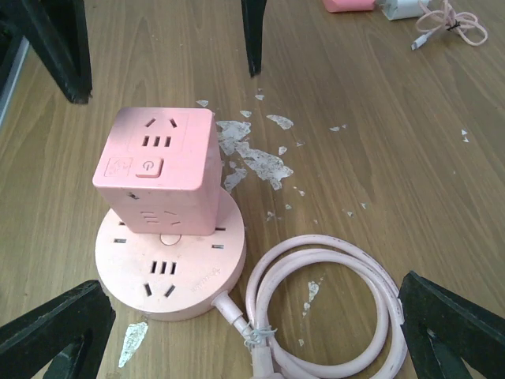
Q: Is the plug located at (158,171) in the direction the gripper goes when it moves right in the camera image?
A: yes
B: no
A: B
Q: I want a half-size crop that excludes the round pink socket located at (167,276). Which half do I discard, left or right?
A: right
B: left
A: B
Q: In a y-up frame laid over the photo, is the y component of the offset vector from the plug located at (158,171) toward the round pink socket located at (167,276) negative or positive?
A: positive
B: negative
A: B
